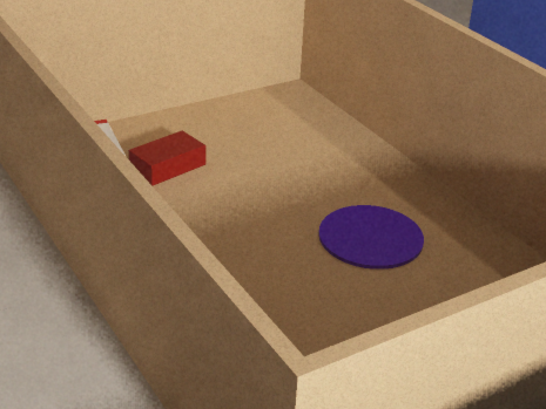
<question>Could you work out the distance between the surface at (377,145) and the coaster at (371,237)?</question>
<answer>18.4 cm</answer>
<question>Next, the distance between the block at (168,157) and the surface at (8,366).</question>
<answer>29.5 cm</answer>
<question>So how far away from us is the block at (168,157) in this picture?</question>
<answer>93.8 cm</answer>
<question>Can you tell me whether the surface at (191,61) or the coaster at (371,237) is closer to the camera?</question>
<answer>The coaster at (371,237)</answer>
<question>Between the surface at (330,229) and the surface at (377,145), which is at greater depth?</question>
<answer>The surface at (377,145)</answer>
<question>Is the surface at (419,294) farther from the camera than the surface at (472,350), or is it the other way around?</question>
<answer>The surface at (419,294)</answer>
